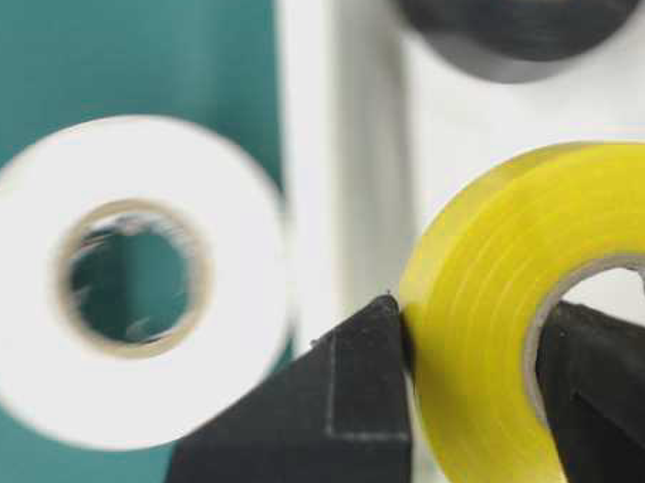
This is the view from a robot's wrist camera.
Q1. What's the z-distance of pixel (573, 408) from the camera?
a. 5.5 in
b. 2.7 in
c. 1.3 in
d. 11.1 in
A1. a. 5.5 in

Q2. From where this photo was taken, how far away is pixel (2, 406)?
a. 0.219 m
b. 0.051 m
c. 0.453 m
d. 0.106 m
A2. a. 0.219 m

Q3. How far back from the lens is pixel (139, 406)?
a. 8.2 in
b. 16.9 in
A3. a. 8.2 in

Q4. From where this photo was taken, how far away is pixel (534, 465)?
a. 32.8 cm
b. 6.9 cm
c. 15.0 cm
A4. c. 15.0 cm

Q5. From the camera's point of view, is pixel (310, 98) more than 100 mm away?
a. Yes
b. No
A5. a. Yes

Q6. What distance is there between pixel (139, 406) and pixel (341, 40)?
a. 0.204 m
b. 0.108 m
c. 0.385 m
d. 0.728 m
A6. b. 0.108 m

